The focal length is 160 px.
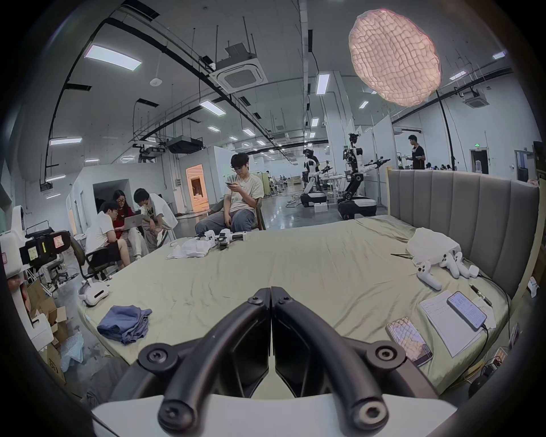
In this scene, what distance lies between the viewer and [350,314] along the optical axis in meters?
0.36

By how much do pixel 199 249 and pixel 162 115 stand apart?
8045mm

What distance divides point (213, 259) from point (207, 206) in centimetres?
739.3

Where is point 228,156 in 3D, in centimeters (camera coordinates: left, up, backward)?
(232.3, 324.3, -787.1)

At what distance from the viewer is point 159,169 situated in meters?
6.77

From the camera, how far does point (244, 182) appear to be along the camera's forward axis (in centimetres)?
187.5

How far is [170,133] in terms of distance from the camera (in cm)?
624.5

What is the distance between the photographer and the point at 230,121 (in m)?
6.85

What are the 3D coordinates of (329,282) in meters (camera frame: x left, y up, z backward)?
(-0.202, -0.227, -0.531)

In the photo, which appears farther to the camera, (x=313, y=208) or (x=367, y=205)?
(x=313, y=208)

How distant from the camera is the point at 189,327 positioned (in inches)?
15.00

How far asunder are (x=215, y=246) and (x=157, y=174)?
8.20 metres

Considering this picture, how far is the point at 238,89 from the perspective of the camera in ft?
10.10

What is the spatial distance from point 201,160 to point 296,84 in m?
5.64

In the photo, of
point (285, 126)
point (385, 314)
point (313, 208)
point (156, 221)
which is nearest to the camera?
point (385, 314)

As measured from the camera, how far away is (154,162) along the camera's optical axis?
652.9cm

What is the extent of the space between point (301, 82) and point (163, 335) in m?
7.82

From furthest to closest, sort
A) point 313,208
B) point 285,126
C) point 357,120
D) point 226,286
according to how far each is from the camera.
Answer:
1. point 285,126
2. point 357,120
3. point 313,208
4. point 226,286

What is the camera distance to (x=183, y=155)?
720.1 centimetres

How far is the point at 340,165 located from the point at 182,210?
750.6cm

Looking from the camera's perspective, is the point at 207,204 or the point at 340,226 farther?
the point at 207,204

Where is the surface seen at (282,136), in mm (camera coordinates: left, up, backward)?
(-473, 4281, -7764)

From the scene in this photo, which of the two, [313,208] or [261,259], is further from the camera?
[313,208]
